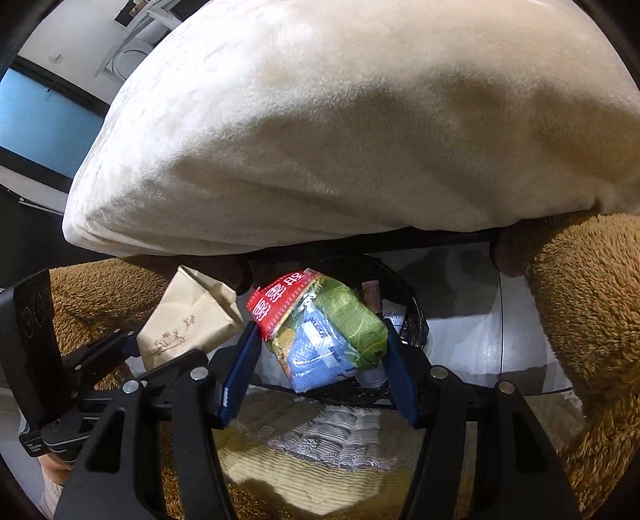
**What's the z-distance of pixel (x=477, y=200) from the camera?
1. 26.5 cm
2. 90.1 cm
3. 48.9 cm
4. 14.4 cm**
4. 14.4 cm

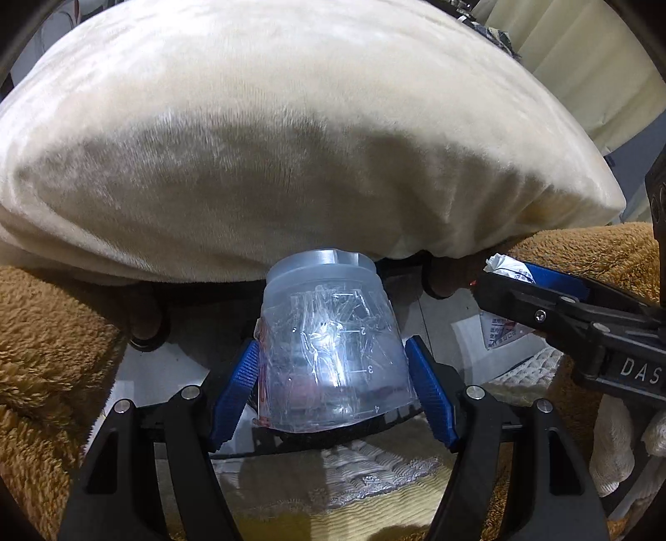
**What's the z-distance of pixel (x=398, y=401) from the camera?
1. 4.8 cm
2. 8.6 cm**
2. 8.6 cm

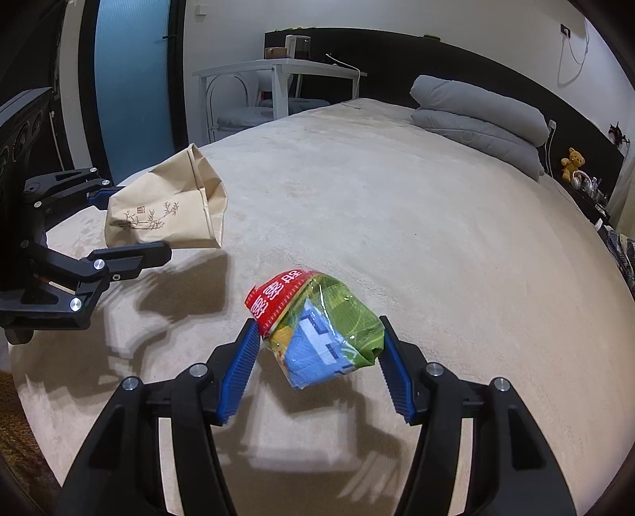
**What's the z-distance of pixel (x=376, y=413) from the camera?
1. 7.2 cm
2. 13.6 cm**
2. 13.6 cm

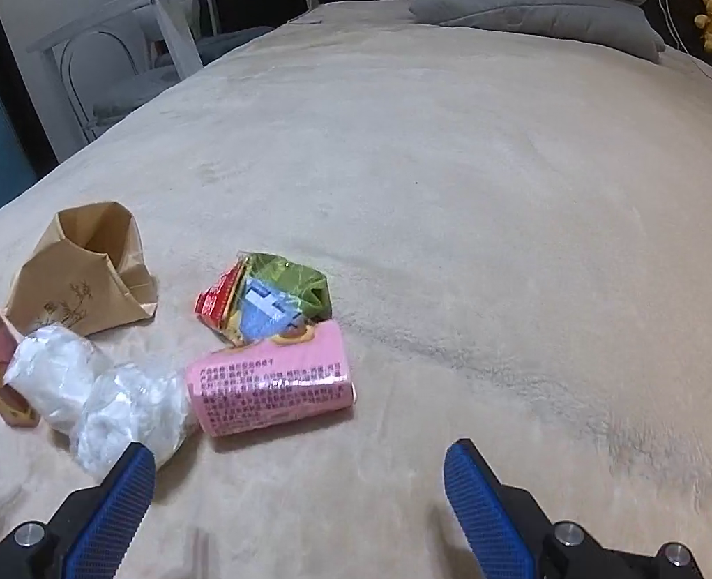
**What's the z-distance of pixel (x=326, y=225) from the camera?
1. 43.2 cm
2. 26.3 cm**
2. 26.3 cm

